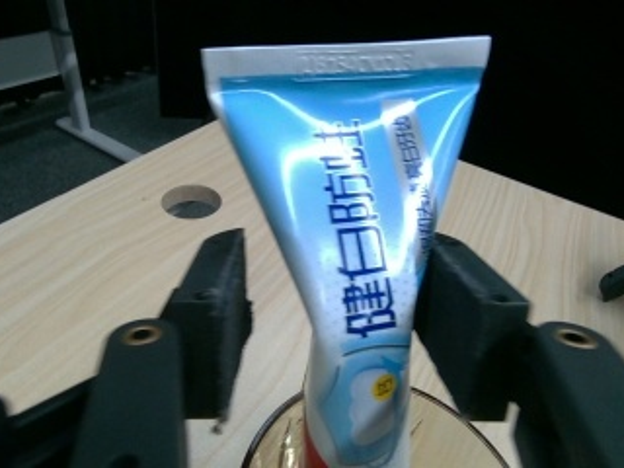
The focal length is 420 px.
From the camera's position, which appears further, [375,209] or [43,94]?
[43,94]

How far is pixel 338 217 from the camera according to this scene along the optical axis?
0.267 ft

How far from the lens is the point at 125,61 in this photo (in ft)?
6.850

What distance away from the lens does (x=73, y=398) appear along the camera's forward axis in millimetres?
61

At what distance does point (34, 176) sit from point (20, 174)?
0.151 feet

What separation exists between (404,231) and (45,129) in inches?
75.70

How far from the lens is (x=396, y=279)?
82 millimetres

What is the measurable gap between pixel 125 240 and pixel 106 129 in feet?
5.252

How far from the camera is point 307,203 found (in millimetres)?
81

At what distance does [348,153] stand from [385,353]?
0.039 metres

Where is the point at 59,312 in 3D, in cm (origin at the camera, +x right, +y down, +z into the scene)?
(-15.3, 4.8, 24.9)

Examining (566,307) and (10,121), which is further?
(10,121)

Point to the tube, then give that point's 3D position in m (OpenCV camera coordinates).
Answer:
(357, 213), at (0.009, -0.004, 0.082)

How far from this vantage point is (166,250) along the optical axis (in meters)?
0.305

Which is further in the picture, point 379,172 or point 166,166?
point 166,166

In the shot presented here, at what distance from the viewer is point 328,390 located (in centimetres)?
8.0

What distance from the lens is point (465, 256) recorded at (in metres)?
0.086

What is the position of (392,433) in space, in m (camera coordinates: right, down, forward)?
(0.016, 0.040, 0.084)
